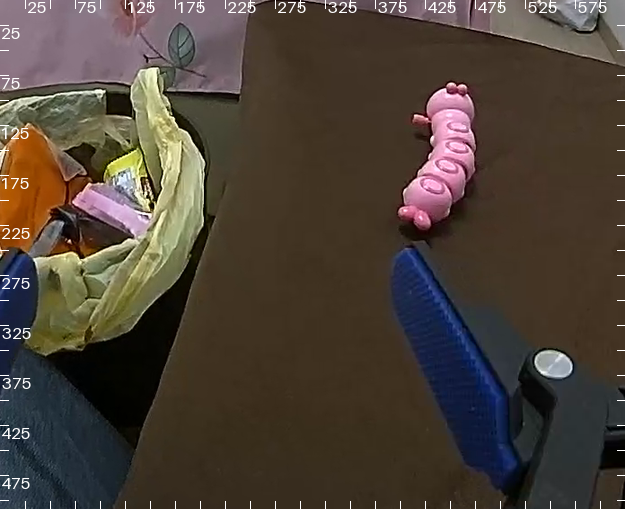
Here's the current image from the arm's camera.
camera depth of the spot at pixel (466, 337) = 0.092 m.
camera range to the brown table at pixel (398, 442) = 0.249 m.
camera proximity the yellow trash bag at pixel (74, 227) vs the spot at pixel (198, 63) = The yellow trash bag at pixel (74, 227).
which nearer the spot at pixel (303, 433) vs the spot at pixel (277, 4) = The spot at pixel (303, 433).
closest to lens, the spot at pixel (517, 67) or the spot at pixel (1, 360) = The spot at pixel (1, 360).
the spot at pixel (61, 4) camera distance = 0.703 m.
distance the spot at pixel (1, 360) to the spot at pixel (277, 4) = 0.539 m.
